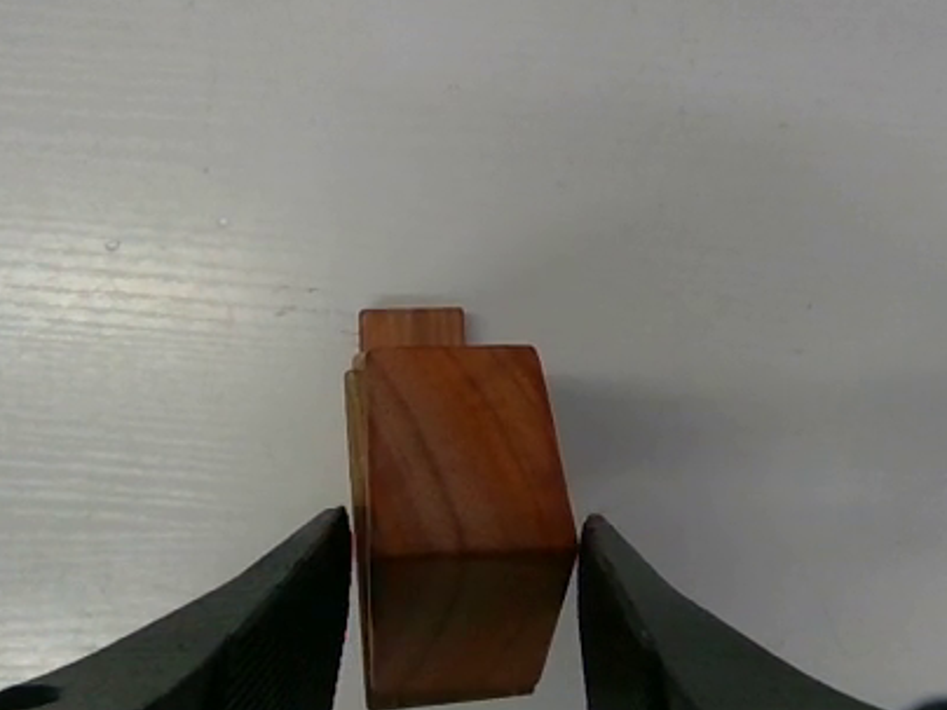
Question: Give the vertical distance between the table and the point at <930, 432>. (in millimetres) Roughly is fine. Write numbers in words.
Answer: Zero millimetres

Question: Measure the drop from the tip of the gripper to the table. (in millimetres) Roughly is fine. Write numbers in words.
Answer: One hundred twenty-nine millimetres

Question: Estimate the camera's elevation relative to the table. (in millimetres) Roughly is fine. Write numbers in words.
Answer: Two hundred seventy-seven millimetres

